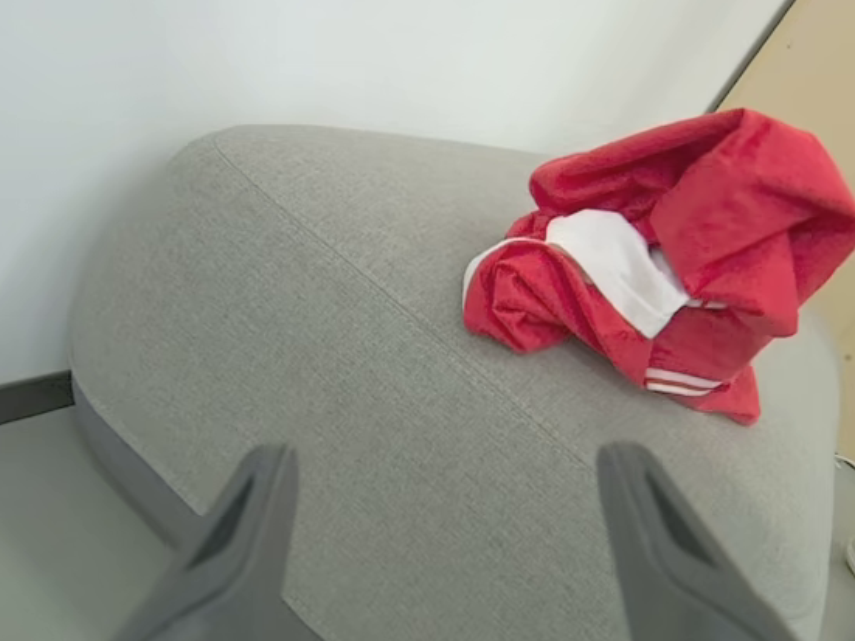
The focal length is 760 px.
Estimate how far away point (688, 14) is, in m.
1.247
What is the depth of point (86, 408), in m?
0.579
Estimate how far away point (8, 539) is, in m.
0.546
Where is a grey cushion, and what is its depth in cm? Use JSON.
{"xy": [267, 326], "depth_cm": 47.6}
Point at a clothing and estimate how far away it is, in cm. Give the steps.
Location: (694, 225)
Opposite edges: (531, 190), (804, 299)
Apparent span = √((804 − 531)² + (299 − 190)²) = 294 px
True span ≈ 17.8 cm
Distance from the camera = focal length × true span / apparent span = 760 × 17.8 / 294 = 46.0 cm
